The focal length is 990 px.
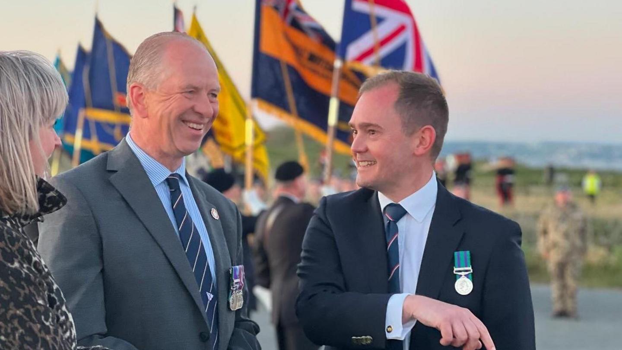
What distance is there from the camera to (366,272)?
3229 millimetres

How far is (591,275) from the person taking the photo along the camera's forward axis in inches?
867

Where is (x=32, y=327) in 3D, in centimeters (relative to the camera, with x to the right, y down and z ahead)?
(-62, 34, 219)

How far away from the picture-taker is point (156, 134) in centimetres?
320

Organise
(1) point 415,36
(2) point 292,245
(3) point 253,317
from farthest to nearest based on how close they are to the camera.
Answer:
(3) point 253,317 → (1) point 415,36 → (2) point 292,245

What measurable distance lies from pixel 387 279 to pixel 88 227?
0.96 m

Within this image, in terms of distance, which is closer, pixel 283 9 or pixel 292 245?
pixel 292 245

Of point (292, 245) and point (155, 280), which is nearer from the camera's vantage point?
point (155, 280)

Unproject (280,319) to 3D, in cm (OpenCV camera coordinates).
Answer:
(-24, 112, 770)

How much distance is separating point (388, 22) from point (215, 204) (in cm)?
788

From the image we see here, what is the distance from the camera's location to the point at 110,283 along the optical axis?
2959 millimetres

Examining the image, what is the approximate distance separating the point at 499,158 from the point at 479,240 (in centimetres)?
3653

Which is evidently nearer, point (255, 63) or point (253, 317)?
point (255, 63)

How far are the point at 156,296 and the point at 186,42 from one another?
86 cm

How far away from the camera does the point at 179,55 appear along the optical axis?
3.23 metres

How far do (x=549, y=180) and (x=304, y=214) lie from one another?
3721 centimetres

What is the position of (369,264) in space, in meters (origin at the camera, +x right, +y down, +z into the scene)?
(0.19, 0.29, 3.23)

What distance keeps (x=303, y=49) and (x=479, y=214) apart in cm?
875

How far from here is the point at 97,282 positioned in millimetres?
2918

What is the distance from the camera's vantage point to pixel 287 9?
38.6 ft

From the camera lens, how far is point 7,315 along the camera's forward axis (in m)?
2.16

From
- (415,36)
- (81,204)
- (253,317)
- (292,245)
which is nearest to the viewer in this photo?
(81,204)

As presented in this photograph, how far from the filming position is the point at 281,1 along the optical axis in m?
11.7
